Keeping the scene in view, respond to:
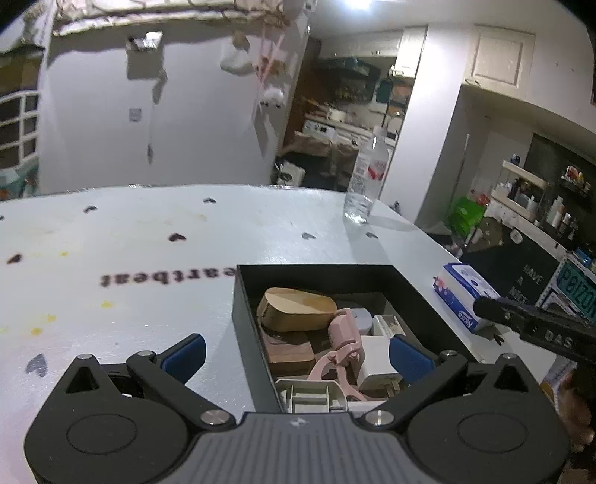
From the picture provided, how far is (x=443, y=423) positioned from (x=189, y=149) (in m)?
1.210

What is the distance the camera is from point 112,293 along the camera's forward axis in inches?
10.62

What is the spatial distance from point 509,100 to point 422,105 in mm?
646

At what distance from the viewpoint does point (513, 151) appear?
1.366m

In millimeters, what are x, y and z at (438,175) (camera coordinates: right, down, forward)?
(916, -625, 1573)

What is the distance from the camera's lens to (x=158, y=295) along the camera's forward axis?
0.291m

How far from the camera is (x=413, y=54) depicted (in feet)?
4.810

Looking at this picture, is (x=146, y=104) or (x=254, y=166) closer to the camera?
(x=146, y=104)

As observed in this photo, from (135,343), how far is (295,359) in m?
0.155

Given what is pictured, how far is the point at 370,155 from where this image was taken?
538 millimetres

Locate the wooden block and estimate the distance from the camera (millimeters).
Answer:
[298,309], 260 millimeters

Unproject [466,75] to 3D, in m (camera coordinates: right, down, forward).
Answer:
(1.021, -1.190, 1.134)

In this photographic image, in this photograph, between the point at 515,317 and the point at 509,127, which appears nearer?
the point at 515,317

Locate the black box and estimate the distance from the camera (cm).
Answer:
[246,320], 21.7 cm

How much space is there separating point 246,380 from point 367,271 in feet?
0.601

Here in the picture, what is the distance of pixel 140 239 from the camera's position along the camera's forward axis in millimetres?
373

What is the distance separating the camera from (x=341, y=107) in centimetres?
295.4

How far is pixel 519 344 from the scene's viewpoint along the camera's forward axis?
0.356m

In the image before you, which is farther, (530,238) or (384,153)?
(530,238)
